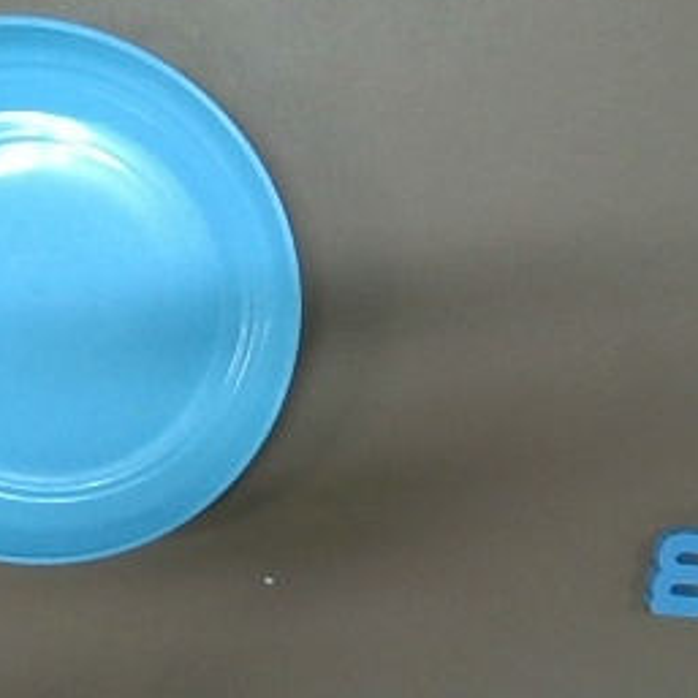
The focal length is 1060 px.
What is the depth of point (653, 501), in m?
0.424
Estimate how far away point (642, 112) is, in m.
0.386
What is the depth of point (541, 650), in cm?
44.0
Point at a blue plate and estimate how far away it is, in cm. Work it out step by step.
Location: (23, 264)
Opposite edges: (25, 17), (25, 560)
Apparent span = 560 - 17 = 543 px
True span ~ 19.7 cm
Depth = focal length * true span / apparent span = 1060 * 19.7 / 543 = 38.5 cm
